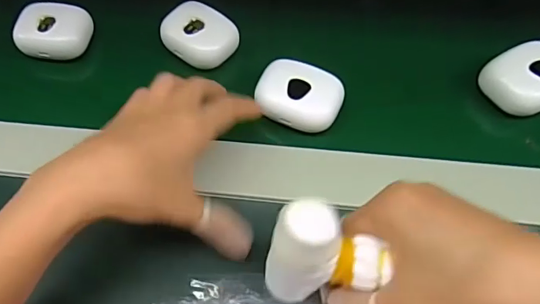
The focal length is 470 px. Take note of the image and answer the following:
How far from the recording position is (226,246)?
264 mm

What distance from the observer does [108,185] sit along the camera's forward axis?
208mm

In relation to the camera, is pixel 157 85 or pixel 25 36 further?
pixel 25 36

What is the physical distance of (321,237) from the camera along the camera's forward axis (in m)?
0.20

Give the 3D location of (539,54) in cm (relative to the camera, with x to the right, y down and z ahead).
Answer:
(18.5, -6.8, 34.8)

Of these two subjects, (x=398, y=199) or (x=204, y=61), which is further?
(x=204, y=61)

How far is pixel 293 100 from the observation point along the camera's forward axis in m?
0.32

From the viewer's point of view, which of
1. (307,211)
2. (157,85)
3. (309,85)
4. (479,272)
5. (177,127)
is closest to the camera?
(479,272)

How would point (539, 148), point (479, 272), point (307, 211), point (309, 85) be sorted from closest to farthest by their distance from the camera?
point (479, 272), point (307, 211), point (309, 85), point (539, 148)

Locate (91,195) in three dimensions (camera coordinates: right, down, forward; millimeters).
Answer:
(-80, 20, 203)

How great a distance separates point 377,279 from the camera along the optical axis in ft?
0.72

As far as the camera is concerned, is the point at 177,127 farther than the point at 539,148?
No

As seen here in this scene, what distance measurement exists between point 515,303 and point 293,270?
8.2 cm

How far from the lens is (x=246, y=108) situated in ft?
0.97

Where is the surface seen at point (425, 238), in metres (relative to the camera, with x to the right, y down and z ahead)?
(0.061, 0.034, 0.197)

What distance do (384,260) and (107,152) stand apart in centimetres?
13.6

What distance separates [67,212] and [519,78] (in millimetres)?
307

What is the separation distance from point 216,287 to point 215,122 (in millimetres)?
98

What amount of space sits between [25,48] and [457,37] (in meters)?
0.54

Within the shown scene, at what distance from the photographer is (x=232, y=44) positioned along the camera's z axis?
360 mm

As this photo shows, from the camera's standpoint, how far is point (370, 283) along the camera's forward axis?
0.723 ft

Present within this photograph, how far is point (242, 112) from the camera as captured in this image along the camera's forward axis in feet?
0.95
